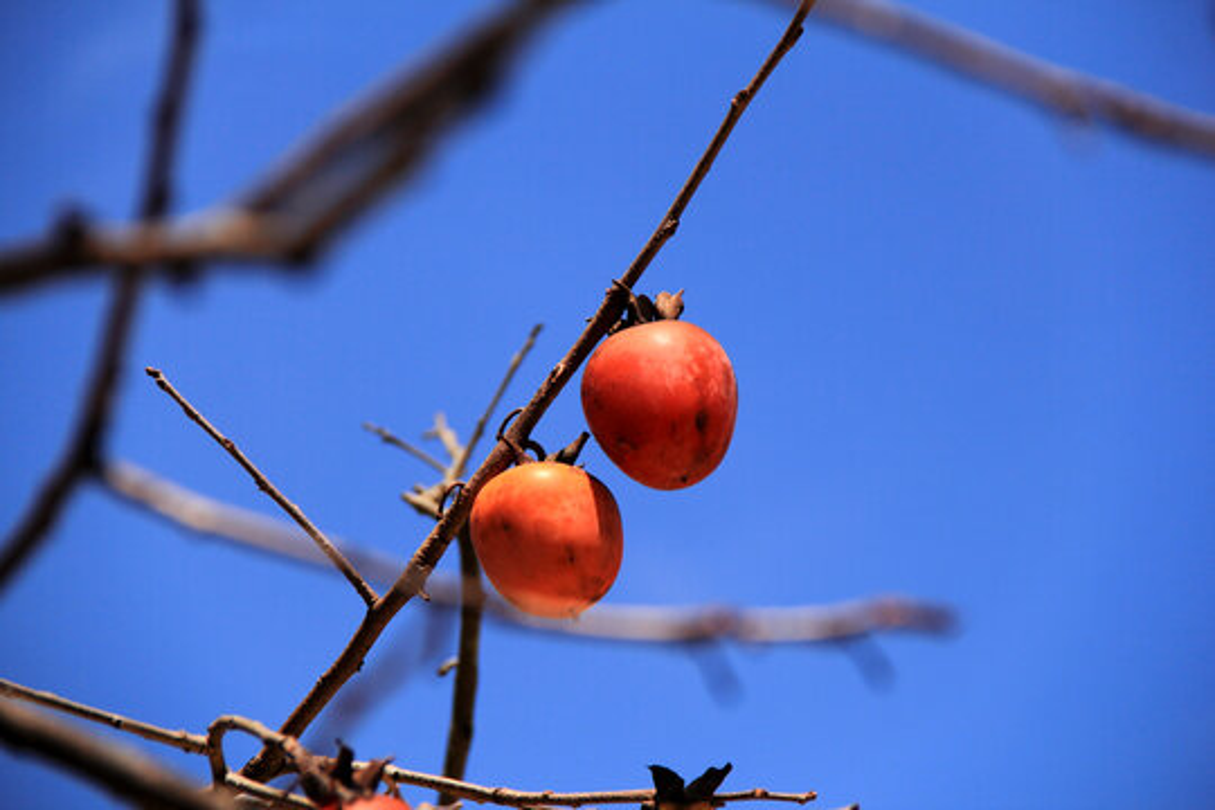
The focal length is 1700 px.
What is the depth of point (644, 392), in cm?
62.1
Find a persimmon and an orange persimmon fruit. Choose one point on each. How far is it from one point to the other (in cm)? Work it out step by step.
Persimmon: pixel (662, 401), depth: about 62.0 cm
Orange persimmon fruit: pixel (547, 538), depth: about 62.5 cm
Gap in the image plane: about 6.6 cm
Depth gap = 62.5 - 62.0 = 0.5 cm
Total distance = sqrt(gap in the image plane^2 + depth gap^2) = sqrt(6.6^2 + 0.5^2) = 6.6 cm
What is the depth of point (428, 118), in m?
0.31
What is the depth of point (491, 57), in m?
0.31
